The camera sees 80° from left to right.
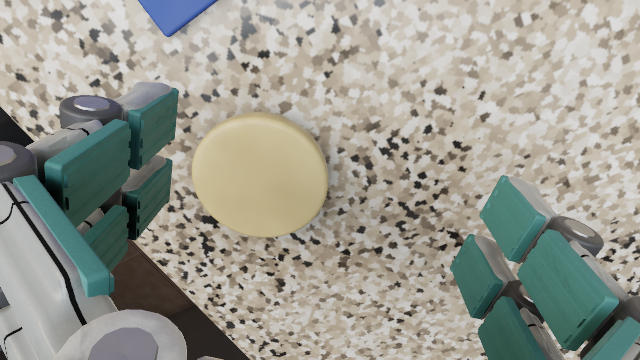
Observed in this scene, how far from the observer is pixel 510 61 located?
0.177 metres

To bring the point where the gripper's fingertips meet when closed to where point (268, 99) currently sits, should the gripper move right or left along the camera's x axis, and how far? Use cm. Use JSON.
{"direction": "left", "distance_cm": 2.9}

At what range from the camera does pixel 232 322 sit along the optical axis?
0.269 metres

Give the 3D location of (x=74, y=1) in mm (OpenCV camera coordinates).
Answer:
(-111, -81, 173)

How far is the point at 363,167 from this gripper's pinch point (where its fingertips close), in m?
0.062

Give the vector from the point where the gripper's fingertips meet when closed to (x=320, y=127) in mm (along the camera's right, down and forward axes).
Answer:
(-3, -30, 48)

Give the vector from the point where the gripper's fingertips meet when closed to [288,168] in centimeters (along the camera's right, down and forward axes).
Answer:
(-1.9, -0.9, 4.6)

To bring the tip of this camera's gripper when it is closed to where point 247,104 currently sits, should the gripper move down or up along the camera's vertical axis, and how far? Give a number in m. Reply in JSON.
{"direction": "up", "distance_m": 0.041}

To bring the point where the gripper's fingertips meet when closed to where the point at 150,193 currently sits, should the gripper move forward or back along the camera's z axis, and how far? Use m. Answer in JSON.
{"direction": "back", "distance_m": 0.019}

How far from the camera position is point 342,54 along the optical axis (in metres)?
0.179

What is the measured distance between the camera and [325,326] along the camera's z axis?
0.267 m

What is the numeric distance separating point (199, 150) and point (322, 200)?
68 millimetres

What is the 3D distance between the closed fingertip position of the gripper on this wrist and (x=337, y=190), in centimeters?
6.6

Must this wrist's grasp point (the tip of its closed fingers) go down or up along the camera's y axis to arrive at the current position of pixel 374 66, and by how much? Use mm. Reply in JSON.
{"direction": "up", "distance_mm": 57}

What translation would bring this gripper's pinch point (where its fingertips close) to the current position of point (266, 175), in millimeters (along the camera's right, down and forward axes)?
(-31, -5, 48)

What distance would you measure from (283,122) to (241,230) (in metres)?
0.068

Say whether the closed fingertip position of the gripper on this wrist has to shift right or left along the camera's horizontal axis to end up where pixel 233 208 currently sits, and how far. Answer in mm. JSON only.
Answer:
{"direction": "left", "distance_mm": 50}

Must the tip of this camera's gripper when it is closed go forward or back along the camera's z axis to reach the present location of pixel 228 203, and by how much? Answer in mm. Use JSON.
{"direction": "forward", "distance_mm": 57}

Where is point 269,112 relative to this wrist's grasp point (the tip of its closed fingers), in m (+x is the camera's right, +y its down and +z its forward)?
(-0.029, -0.037, 0.045)

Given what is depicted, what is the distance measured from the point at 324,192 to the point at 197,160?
67mm
